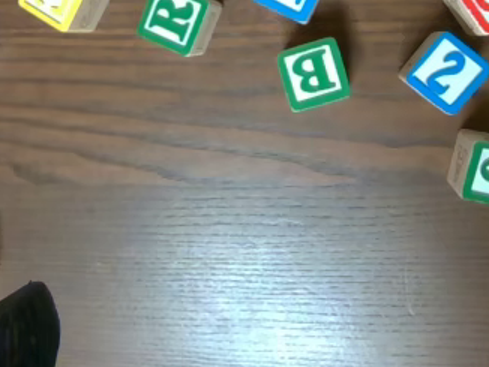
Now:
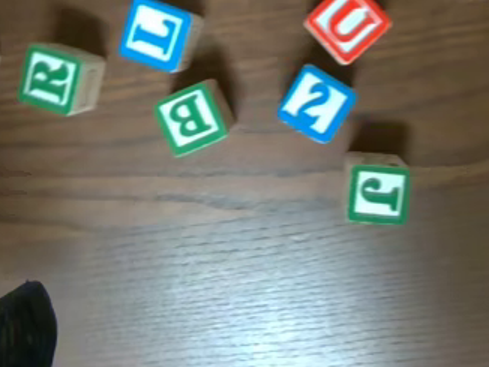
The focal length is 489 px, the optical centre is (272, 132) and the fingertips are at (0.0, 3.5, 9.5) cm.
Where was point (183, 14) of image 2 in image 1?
out of view
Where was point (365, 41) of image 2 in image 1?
out of view
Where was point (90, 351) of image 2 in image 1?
[164, 300]
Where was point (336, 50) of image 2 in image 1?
[479, 19]
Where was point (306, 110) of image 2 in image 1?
[437, 78]
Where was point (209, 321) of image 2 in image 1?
[289, 285]
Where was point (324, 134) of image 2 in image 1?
[452, 105]
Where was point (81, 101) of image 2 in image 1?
[199, 43]
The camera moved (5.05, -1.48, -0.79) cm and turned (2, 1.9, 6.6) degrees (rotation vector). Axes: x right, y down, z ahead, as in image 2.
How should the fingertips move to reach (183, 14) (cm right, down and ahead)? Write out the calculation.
Same point in image 1: out of view, so can't triangulate
Estimated depth: about 23.7 cm
Right of the camera = (x - centre x) * depth / focal length = (183 - 272) * 23.7 / 489 = -4.3 cm
Down from the camera = (y - centre y) * depth / focal length = (14 - 132) * 23.7 / 489 = -5.7 cm
Offset = (right, down, depth) - fingertips = (-4.3, -5.7, 23.7) - (0.0, 3.5, 9.5) = (-4.3, -9.2, 14.2) cm
Between the fingers? no
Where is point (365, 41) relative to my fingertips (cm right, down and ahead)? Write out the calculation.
Same point in image 1: out of view, so can't triangulate
Estimated depth: about 23.4 cm
Right of the camera = (x - centre x) * depth / focal length = (365 - 272) * 23.4 / 489 = 4.5 cm
Down from the camera = (y - centre y) * depth / focal length = (41 - 132) * 23.4 / 489 = -4.4 cm
Offset = (right, down, depth) - fingertips = (4.5, -4.4, 23.4) - (0.0, 3.5, 9.5) = (4.5, -7.9, 13.9) cm
Between the fingers? no
